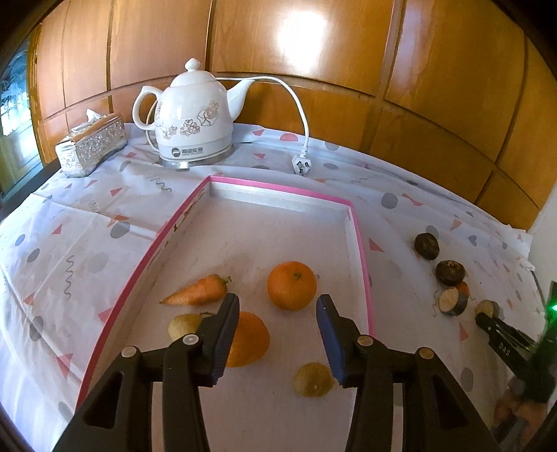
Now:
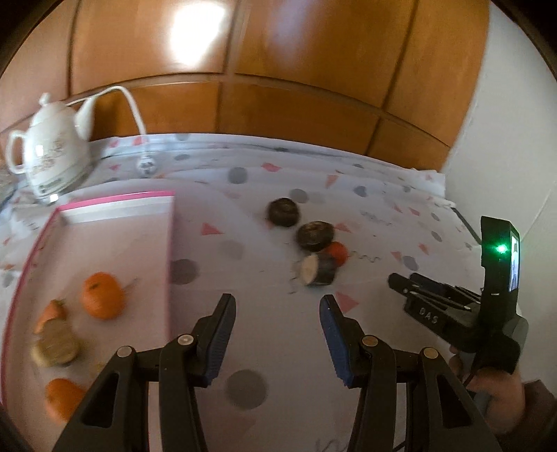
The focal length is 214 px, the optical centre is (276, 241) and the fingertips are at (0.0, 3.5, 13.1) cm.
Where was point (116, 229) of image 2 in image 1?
[282, 220]
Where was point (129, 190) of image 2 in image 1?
[294, 185]
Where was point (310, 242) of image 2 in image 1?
[449, 278]
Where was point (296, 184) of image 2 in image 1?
[432, 221]
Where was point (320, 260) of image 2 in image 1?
[459, 295]
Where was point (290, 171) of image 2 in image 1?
[428, 209]
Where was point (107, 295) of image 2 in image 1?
[307, 288]
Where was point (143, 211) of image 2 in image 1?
[312, 210]
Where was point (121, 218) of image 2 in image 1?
[285, 210]
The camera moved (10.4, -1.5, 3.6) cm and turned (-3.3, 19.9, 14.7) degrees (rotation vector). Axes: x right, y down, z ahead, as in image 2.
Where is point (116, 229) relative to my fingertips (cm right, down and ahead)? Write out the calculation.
Same point in image 1: (282, 220)
Lens distortion: too large to triangulate
Estimated depth ≈ 20.1 cm
Right of the camera ≈ -18.9 cm
Down from the camera ≈ -1.4 cm
From the fingertips = (right, down, depth) - fingertips = (-18.9, -1.4, 20.1) - (0.0, 3.5, 13.1) = (-18.9, -4.9, 7.0) cm
Would closing now pinch that exact spot? no
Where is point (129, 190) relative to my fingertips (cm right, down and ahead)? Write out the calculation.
Same point in image 1: (294, 185)
Lens distortion: too large to triangulate
Estimated depth ≈ 23.9 cm
Right of the camera ≈ -20.3 cm
Down from the camera ≈ -7.1 cm
From the fingertips = (right, down, depth) - fingertips = (-20.3, -7.1, 23.9) - (0.0, 3.5, 13.1) = (-20.3, -10.6, 10.8) cm
Would closing now pinch that exact spot? no
